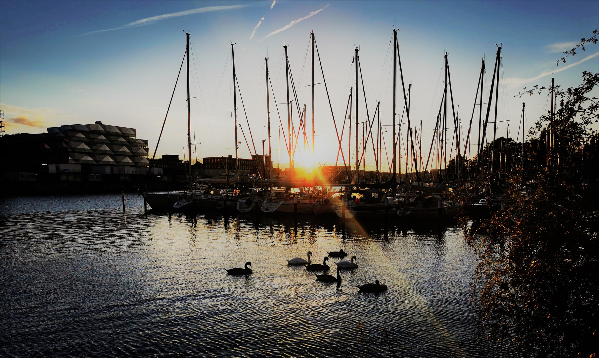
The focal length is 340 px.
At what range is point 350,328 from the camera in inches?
459

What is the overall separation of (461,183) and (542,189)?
34.9 m

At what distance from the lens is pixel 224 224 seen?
40.6 metres

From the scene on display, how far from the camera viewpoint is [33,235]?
109 ft

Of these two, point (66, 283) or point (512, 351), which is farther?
point (66, 283)

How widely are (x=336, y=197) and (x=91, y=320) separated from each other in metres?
38.3

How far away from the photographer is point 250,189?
76125 mm

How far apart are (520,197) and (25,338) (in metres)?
15.5

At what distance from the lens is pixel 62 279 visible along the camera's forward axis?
704 inches

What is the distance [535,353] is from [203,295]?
39.9 feet

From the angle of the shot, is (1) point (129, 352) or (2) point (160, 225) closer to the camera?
(1) point (129, 352)

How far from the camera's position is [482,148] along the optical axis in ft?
148

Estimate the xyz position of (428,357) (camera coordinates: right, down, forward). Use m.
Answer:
(3.65, 5.06, 9.75)

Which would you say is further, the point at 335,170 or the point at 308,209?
the point at 335,170

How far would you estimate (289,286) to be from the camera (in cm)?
1609

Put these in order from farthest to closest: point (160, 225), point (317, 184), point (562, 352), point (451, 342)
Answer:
point (317, 184), point (160, 225), point (451, 342), point (562, 352)

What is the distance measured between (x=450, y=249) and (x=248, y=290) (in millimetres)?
16038

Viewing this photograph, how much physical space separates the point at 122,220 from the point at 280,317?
39.7 metres

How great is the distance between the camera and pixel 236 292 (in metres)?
15.4

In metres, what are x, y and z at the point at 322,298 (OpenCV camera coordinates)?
(0.99, 5.06, 14.59)

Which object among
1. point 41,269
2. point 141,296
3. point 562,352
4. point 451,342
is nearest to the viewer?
point 562,352

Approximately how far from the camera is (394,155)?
133 feet

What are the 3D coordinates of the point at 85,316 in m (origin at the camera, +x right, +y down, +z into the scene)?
(-8.02, 5.16, 12.89)
